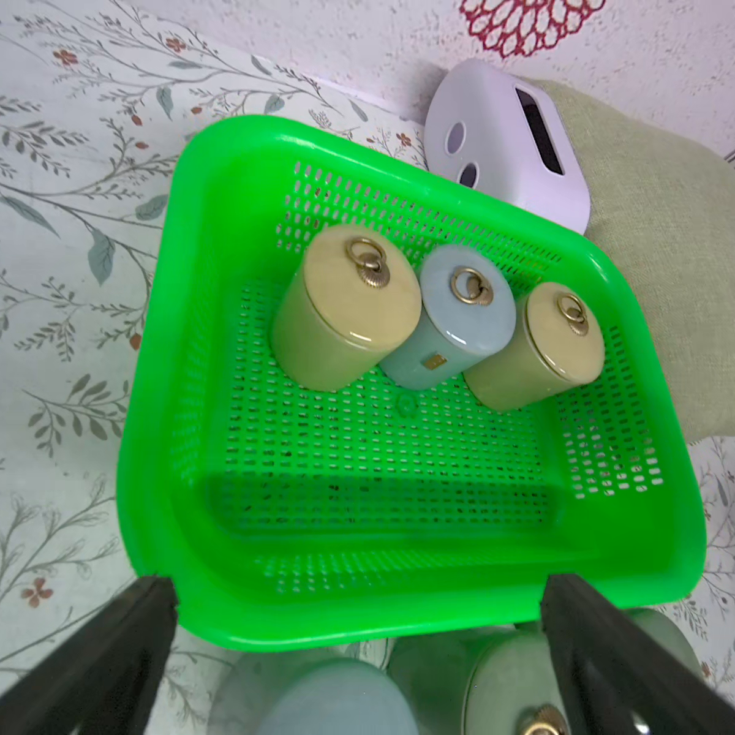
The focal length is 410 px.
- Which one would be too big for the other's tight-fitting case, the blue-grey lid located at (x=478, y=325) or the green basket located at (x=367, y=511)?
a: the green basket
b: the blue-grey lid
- a: the green basket
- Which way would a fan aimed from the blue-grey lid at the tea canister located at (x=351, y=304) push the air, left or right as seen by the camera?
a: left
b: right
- a: left
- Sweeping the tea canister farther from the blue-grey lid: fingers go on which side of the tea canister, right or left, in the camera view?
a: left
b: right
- b: right
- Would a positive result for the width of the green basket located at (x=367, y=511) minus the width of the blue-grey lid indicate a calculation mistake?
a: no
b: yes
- a: no
